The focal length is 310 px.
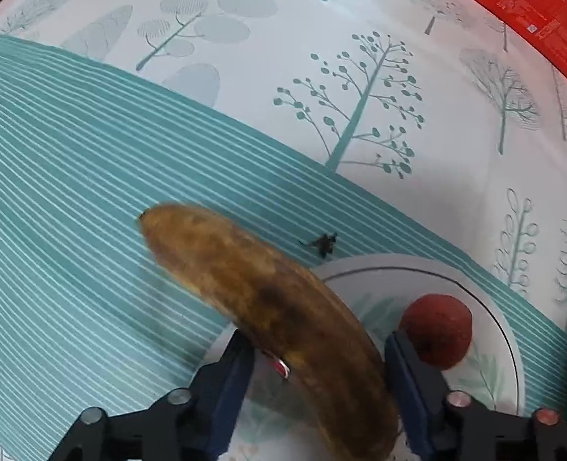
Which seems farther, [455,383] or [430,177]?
[430,177]

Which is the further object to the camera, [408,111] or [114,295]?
[408,111]

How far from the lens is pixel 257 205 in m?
0.140

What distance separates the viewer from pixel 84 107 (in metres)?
0.142

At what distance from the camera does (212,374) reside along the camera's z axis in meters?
0.084

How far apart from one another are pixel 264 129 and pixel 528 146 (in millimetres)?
202

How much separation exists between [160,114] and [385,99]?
0.126 m

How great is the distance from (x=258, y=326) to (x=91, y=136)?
0.436 feet

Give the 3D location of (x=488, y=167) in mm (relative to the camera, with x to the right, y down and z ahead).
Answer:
(131, -44, 167)

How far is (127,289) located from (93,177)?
0.194ft

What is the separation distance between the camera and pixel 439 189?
15.6 centimetres

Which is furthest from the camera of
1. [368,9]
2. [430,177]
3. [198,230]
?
[368,9]

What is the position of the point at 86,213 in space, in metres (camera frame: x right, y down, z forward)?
(-0.095, -0.011, 0.129)

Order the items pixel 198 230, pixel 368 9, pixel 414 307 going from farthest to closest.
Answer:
pixel 368 9 → pixel 414 307 → pixel 198 230

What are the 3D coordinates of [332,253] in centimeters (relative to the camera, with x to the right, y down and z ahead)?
(2.2, 1.0, 13.9)

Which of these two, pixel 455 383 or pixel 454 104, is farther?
pixel 454 104

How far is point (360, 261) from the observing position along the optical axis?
140 mm

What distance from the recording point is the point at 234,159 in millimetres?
144

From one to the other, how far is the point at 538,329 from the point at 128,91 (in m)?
0.290

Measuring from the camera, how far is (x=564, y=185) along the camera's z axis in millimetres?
181

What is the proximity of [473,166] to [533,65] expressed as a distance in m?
0.217

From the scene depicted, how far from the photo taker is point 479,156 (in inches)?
6.62

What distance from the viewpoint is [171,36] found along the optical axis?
16.1 centimetres
